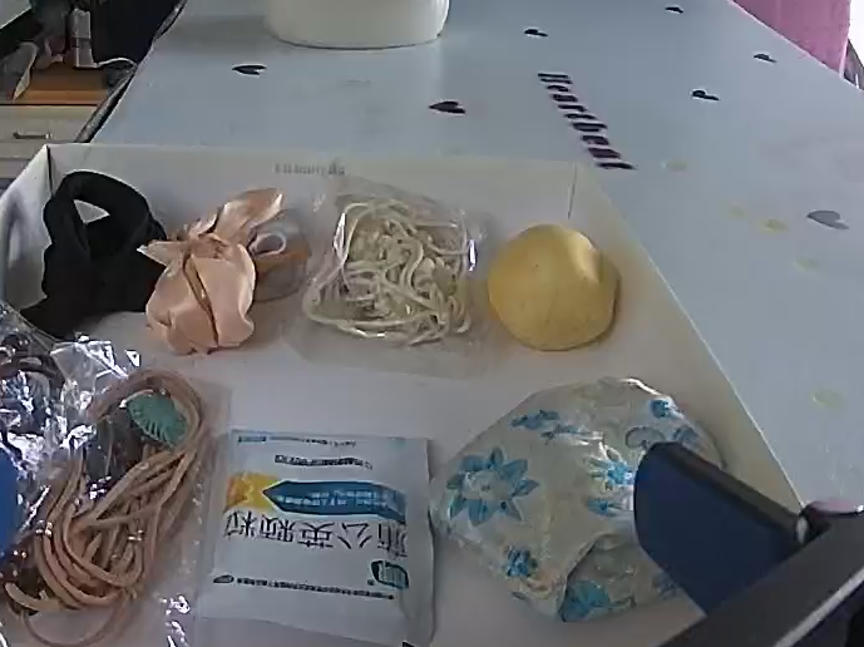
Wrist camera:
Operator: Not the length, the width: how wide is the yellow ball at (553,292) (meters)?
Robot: ~0.055m
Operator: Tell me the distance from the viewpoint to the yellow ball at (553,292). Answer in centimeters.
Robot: ~36.8cm
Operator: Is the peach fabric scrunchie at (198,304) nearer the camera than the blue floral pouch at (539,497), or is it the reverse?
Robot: The blue floral pouch
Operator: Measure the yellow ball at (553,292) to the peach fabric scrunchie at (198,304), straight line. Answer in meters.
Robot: ~0.141m
